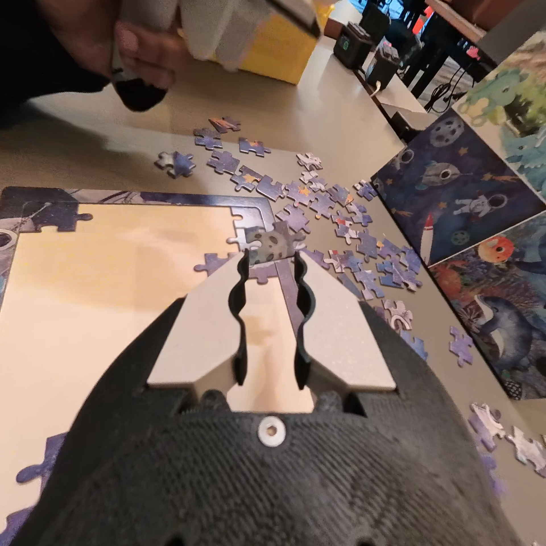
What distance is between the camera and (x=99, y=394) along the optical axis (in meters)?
0.060

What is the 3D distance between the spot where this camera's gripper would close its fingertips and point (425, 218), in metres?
0.234

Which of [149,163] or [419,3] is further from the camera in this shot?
[419,3]

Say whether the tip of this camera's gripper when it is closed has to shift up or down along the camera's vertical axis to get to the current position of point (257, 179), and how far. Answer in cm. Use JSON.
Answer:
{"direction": "up", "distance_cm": 9.4}

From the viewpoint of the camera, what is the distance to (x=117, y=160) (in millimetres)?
218

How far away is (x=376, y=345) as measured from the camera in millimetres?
74

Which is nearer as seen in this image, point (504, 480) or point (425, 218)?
point (504, 480)

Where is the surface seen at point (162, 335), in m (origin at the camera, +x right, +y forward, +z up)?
(-0.037, 0.077, -0.021)

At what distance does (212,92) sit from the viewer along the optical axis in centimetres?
31.8

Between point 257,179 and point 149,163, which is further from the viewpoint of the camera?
point 257,179

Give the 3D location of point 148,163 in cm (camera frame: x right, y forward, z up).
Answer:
(-12.4, 22.7, 10.9)

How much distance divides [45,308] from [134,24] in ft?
0.639

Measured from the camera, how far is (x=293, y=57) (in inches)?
14.43

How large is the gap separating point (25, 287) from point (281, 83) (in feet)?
1.482

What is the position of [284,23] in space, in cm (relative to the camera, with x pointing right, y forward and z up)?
(1.6, 32.5, 35.4)

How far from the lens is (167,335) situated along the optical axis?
7.7 cm

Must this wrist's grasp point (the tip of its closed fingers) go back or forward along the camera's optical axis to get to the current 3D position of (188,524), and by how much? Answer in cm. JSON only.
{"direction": "back", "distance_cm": 11.4}

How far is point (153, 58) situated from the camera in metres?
0.162

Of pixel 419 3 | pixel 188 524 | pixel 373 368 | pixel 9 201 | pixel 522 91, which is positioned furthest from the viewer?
pixel 419 3

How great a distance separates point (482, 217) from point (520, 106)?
10.7 cm

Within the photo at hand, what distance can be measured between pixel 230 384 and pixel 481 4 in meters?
2.486

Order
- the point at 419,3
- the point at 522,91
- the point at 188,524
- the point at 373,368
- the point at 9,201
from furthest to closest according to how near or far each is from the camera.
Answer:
the point at 419,3 → the point at 522,91 → the point at 9,201 → the point at 373,368 → the point at 188,524

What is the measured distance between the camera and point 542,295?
213 millimetres

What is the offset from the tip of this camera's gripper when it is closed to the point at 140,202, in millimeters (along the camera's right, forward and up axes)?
(-117, 50, 48)

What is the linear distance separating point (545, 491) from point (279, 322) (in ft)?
0.878

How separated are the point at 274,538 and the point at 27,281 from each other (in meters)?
0.201

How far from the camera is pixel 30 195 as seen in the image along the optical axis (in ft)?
0.582
